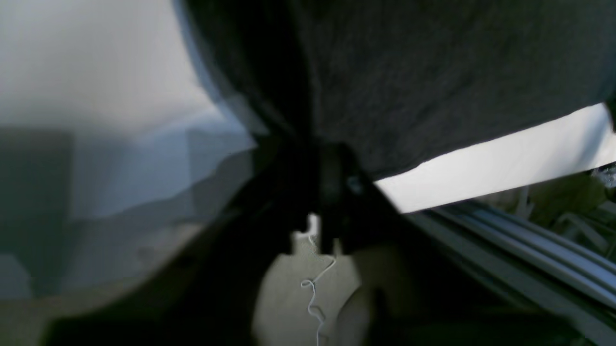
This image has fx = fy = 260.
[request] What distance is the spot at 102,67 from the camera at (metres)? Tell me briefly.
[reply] The spot at 102,67 has a depth from the camera of 0.08 m.
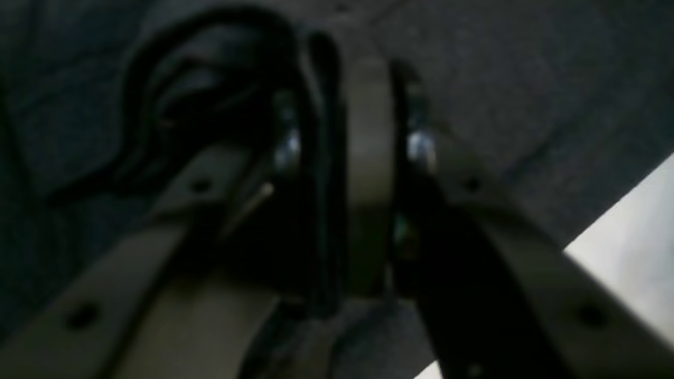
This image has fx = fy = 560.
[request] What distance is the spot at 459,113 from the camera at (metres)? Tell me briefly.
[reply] The spot at 459,113 has a depth from the camera of 0.20 m.
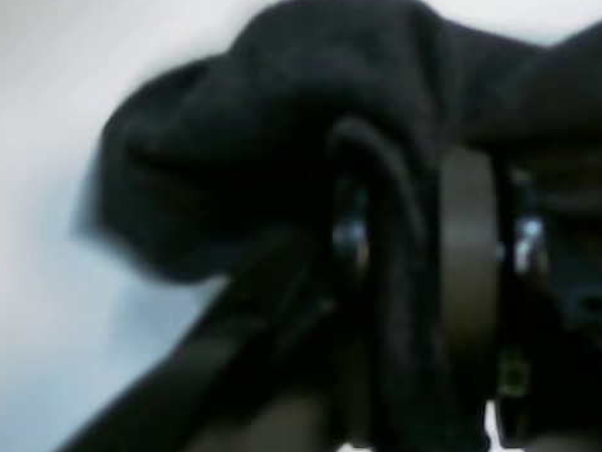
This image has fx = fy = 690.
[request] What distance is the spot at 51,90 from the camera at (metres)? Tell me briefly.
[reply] The spot at 51,90 has a depth from the camera of 0.22 m.
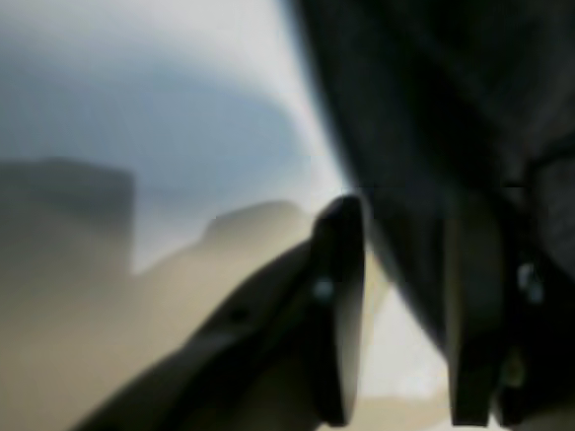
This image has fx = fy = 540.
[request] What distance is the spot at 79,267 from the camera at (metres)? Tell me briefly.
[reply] The spot at 79,267 has a depth from the camera of 0.16 m.
